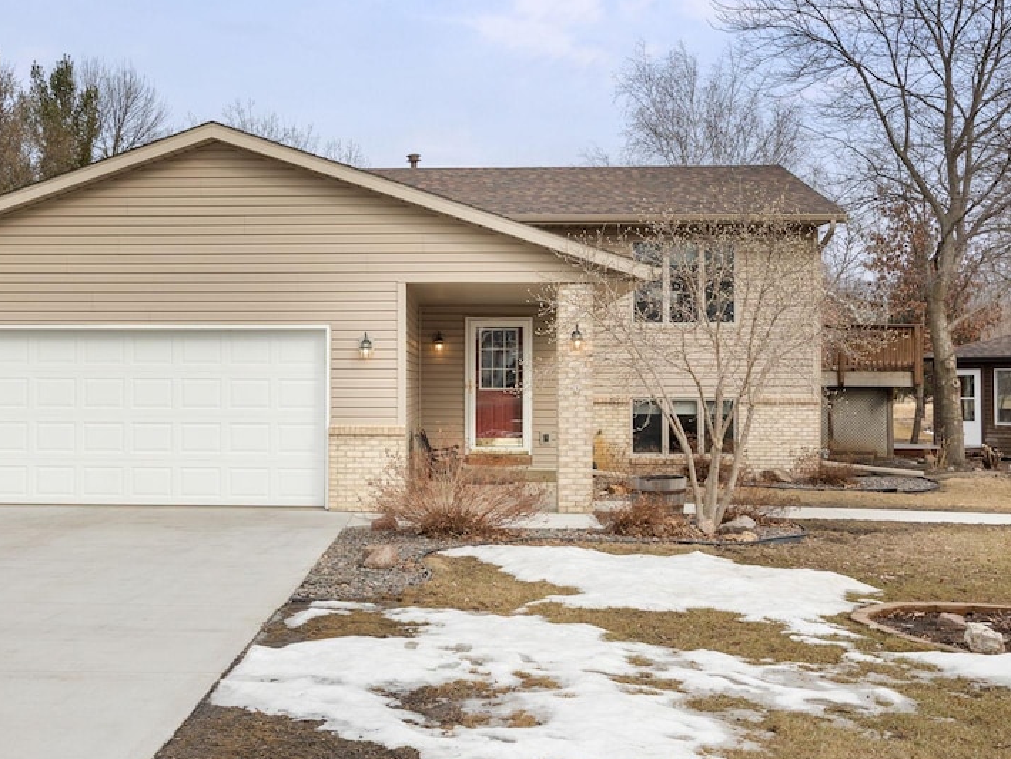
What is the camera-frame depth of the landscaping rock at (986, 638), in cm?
716.4
